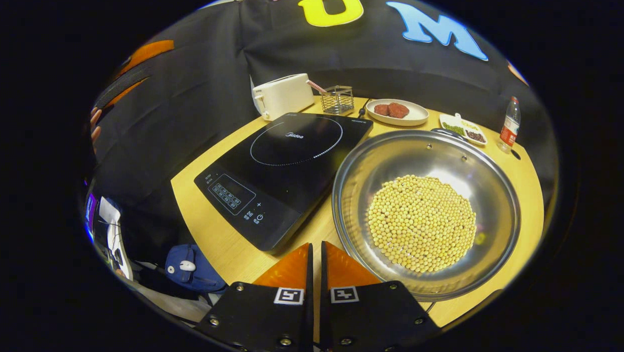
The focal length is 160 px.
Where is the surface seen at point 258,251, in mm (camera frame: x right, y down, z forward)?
(-76, 121, 197)

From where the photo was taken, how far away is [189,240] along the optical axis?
70.6 cm

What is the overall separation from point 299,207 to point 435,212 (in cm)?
19.7

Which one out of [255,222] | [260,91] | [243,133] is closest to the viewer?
[255,222]

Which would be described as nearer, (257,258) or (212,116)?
(257,258)

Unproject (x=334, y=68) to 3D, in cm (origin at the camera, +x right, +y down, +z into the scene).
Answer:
(10.1, -55.8, 58.2)

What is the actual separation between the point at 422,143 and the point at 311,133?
0.222 meters

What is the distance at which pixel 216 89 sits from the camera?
0.811 m

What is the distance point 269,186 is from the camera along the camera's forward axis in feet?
0.748

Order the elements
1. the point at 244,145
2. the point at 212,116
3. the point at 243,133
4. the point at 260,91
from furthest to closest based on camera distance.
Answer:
the point at 212,116
the point at 243,133
the point at 260,91
the point at 244,145

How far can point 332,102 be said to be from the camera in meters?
0.523

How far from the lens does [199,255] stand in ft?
1.836

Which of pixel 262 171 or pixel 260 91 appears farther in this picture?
pixel 260 91

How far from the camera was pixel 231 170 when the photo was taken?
276 mm

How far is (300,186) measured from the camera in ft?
0.722

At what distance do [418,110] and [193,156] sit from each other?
126.0 centimetres

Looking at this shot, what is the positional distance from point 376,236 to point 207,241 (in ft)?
0.883

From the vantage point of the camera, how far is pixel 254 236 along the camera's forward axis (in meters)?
0.169

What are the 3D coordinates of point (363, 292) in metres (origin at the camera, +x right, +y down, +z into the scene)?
(0.027, 0.070, 0.061)

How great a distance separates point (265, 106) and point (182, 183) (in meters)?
0.398

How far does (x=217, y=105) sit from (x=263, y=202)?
109.7 cm

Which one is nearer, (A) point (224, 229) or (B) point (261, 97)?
(A) point (224, 229)

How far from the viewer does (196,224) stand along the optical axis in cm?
24.5
